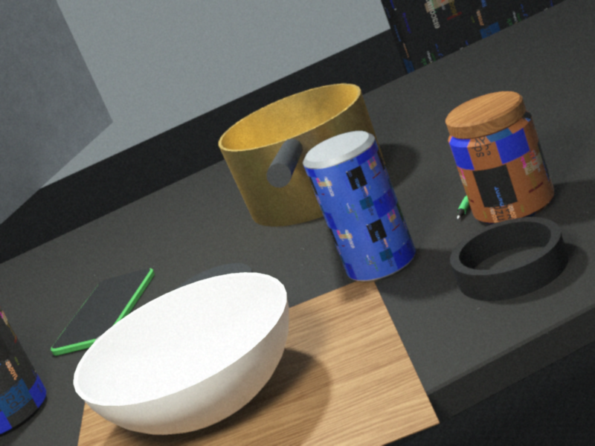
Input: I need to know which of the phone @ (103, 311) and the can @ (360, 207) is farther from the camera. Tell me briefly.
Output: The phone is more distant.
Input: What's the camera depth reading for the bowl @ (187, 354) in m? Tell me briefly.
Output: Roughly 0.86 meters.
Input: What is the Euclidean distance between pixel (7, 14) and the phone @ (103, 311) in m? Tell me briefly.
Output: Estimated: 4.64 meters.
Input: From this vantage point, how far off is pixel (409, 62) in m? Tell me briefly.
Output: Estimated at 2.65 meters.
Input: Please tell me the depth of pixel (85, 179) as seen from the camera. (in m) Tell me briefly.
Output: Somewhere near 5.06 meters.
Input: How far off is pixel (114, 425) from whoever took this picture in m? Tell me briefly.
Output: The camera is 0.83 meters from pixel (114, 425).
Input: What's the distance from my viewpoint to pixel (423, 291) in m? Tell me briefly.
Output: 0.84 meters, roughly.
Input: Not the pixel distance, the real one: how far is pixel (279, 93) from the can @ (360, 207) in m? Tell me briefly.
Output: Roughly 4.38 meters in a straight line.
